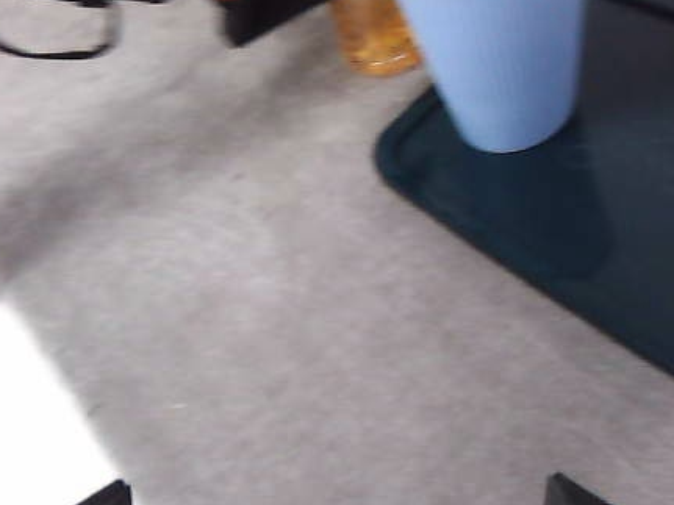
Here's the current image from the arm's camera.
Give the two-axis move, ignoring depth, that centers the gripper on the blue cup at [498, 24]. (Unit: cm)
right by 6.2, up by 8.4
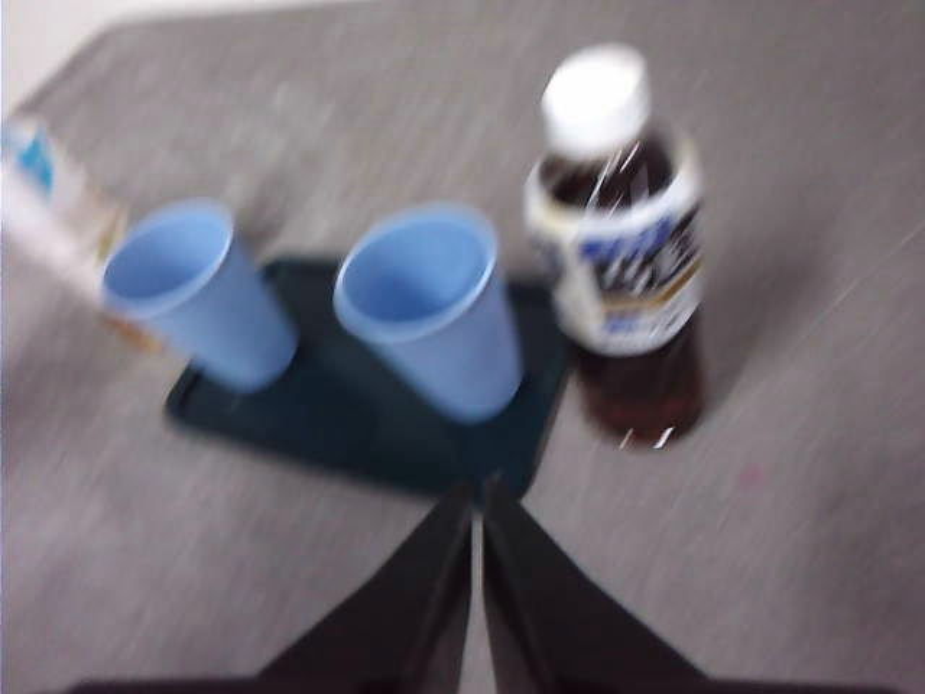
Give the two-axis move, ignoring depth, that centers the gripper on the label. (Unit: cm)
right by 5.4, up by 1.3
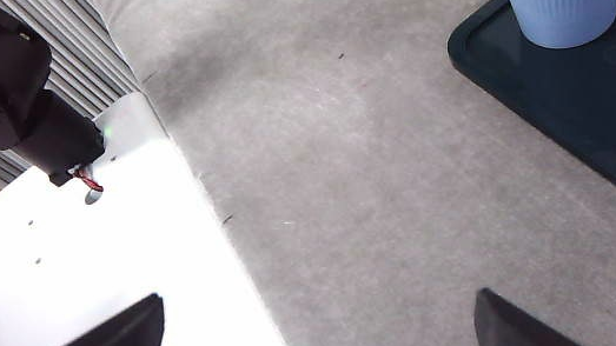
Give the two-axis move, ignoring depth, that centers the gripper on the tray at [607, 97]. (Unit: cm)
right by 16.3, up by 0.7
